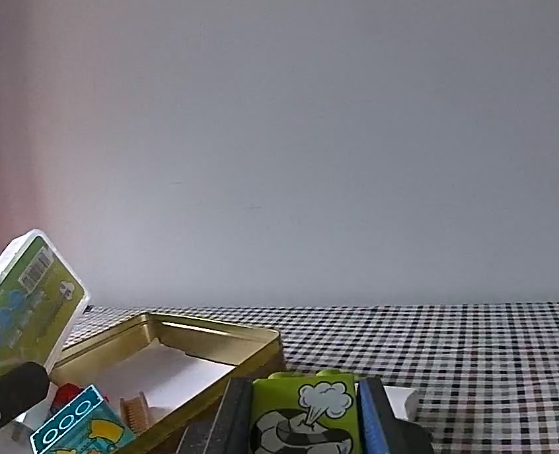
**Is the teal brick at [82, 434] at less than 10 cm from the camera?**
No.

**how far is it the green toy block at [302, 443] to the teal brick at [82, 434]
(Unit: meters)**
As the crow flies, the green toy block at [302, 443] to the teal brick at [82, 434] is 0.185 m.

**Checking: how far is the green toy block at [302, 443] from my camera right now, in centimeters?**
The green toy block at [302, 443] sits 9.5 cm from the camera.

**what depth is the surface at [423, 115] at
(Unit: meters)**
From the lens, the surface at [423, 115] is about 0.442 m away.

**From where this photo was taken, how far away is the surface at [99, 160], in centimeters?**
The camera is separated from the surface at [99, 160] by 64.4 cm.

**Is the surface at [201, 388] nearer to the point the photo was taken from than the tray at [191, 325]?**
Yes.

